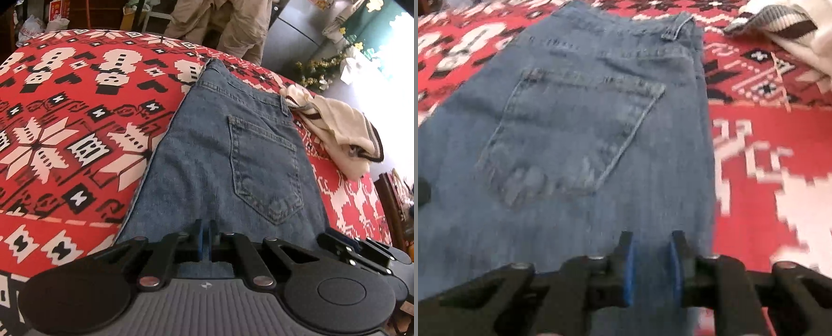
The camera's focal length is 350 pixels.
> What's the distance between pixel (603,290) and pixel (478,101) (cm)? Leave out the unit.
23.7
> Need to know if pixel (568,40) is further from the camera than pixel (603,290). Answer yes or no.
Yes
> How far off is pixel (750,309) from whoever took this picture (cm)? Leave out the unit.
6.6
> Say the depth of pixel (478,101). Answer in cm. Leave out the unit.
27.4
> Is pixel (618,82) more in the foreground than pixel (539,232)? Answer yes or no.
No
